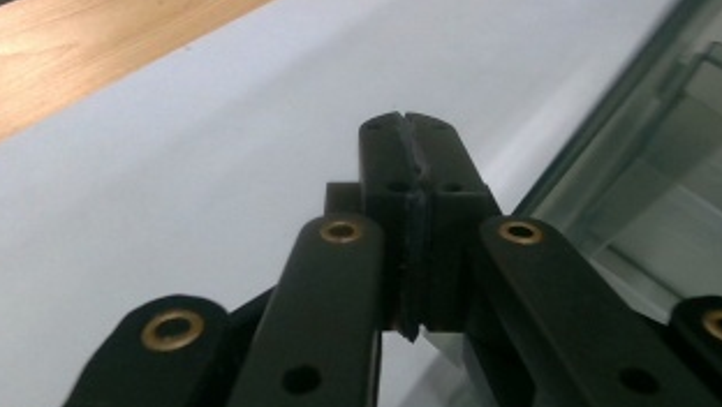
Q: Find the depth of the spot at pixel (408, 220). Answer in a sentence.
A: Along the camera's viewing axis, the spot at pixel (408, 220) is 9.0 centimetres out.
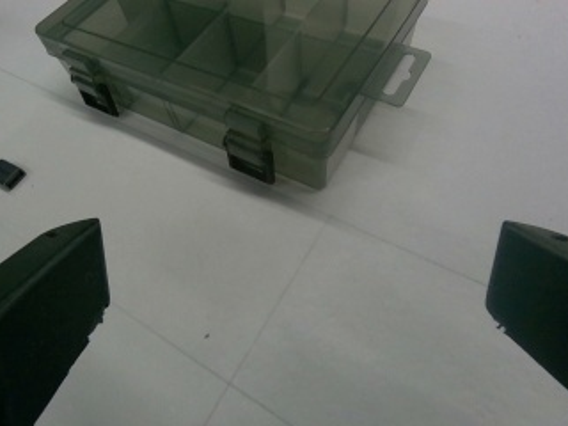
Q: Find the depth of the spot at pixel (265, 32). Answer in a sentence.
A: Along the camera's viewing axis, the spot at pixel (265, 32) is 21.9 centimetres out.
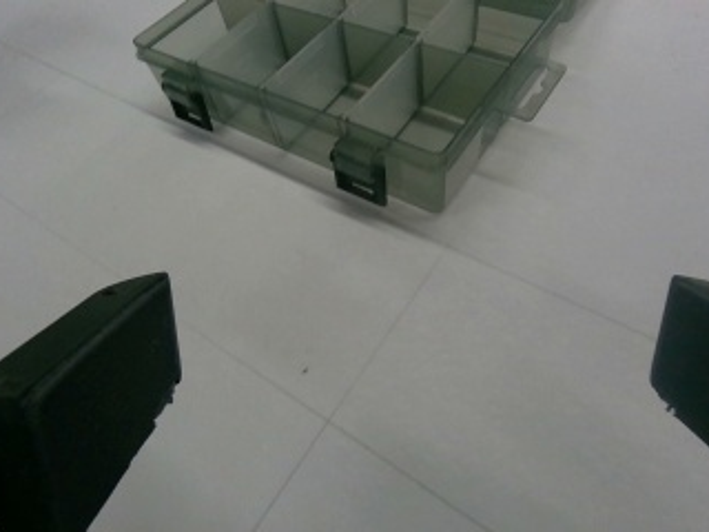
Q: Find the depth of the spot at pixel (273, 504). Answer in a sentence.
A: Along the camera's viewing axis, the spot at pixel (273, 504) is 17.4 centimetres out.
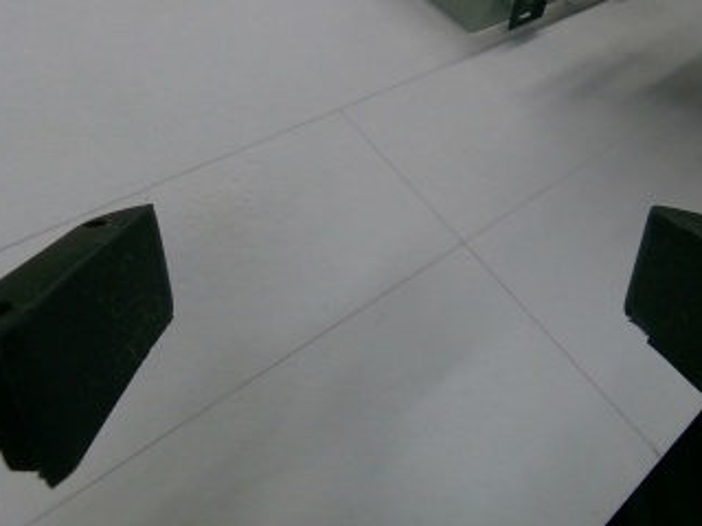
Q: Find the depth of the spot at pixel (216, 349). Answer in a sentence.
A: Along the camera's viewing axis, the spot at pixel (216, 349) is 16.9 centimetres out.
